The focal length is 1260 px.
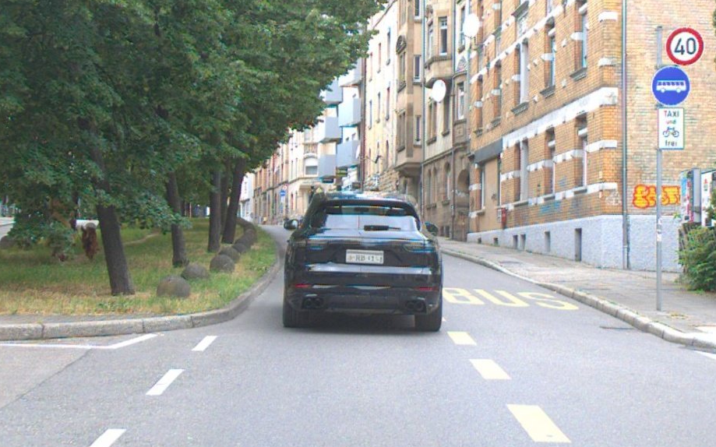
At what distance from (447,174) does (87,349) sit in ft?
155

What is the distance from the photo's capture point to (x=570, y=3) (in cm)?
3681

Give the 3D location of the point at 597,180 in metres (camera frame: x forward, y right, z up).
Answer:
(34.07, 6.51, 1.12)

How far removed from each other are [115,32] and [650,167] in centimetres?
1848

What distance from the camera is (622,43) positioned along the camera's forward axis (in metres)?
33.3

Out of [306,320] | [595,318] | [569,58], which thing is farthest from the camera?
[569,58]

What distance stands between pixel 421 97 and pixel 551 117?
89.0 feet

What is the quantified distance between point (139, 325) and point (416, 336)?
3240 millimetres

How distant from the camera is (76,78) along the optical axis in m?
16.8

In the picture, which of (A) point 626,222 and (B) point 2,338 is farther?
(A) point 626,222

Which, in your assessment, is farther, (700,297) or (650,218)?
(650,218)

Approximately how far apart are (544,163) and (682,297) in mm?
18217

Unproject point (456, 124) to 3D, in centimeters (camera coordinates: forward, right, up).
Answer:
(5498, 435, 410)

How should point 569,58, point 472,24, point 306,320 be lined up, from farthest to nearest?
point 472,24 > point 569,58 > point 306,320

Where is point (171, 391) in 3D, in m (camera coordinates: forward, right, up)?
(10.20, -1.51, -1.29)

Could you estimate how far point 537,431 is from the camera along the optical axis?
27.9 feet

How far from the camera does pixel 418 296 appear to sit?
14486 millimetres

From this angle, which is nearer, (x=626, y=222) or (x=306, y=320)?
(x=306, y=320)

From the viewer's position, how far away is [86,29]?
16.7 meters

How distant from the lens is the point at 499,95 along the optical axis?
48.1m

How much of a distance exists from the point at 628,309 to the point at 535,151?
2192 centimetres

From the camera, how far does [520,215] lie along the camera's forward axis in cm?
4369

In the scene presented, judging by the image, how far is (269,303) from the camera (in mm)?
19579
